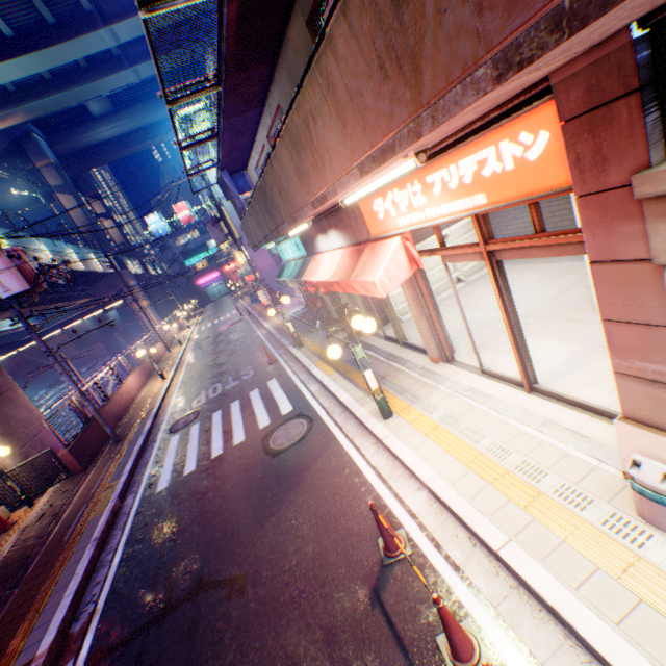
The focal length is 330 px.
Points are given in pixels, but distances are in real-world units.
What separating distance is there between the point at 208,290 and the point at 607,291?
78812 millimetres

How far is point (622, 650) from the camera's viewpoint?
2650mm

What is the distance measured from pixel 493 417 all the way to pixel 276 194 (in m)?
6.04

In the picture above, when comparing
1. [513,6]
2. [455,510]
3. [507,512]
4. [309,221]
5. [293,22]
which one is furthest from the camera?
[309,221]

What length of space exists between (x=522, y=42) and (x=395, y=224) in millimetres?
3794

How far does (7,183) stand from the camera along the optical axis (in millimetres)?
42125

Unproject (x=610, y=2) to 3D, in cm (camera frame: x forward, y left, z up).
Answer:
(140, -117, 139)

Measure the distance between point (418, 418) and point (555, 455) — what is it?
90.9 inches

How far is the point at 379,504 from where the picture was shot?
17.1 ft

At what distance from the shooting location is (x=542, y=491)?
13.3ft

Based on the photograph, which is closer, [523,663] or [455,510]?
[523,663]

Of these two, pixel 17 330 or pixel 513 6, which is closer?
pixel 513 6

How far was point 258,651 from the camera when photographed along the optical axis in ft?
13.3

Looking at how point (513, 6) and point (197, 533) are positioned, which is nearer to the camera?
point (513, 6)

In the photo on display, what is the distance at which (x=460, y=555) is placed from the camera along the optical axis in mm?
4016

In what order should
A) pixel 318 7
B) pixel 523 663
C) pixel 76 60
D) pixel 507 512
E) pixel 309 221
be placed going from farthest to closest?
pixel 76 60, pixel 309 221, pixel 318 7, pixel 507 512, pixel 523 663

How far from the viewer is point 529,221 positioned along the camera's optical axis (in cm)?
1055

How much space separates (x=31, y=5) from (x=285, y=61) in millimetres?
29496

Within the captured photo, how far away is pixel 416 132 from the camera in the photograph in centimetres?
273

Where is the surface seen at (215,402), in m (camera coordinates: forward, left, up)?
(12.90, 4.53, -2.68)

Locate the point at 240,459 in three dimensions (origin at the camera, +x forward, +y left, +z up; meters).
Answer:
(8.26, 2.28, -3.14)

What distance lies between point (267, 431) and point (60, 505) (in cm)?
675

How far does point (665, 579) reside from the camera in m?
2.90
